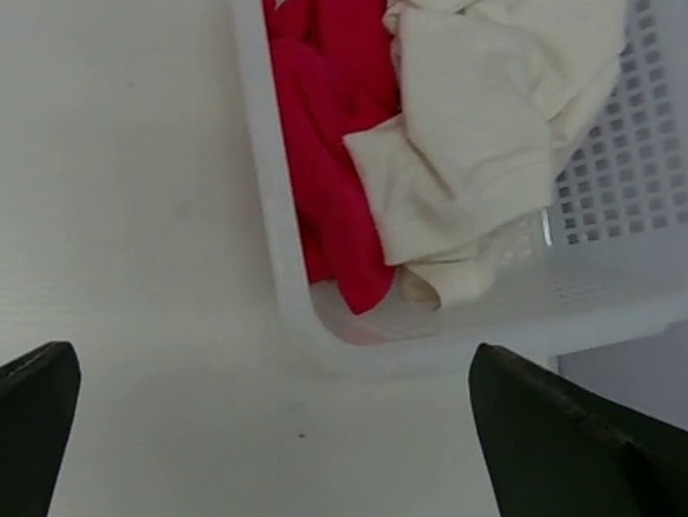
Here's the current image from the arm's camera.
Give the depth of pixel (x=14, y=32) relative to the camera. 33.3cm.
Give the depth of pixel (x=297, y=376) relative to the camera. 37.3cm.
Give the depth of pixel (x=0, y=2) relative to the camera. 33.2cm.
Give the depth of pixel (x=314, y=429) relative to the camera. 37.3cm.
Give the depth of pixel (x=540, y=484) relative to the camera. 11.2cm.
